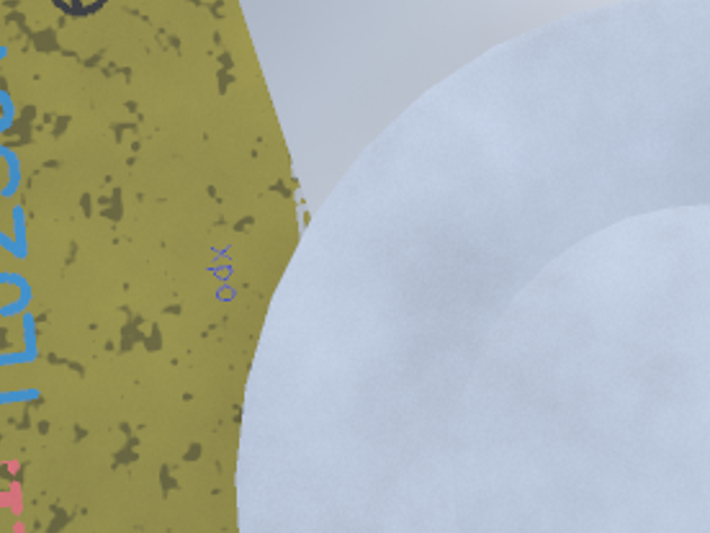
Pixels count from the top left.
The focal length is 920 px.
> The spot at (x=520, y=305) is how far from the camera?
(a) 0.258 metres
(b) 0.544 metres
a
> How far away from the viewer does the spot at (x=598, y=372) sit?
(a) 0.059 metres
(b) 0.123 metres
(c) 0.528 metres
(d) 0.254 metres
d
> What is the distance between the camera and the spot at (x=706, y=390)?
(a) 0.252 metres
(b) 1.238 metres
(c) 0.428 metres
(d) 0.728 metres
a
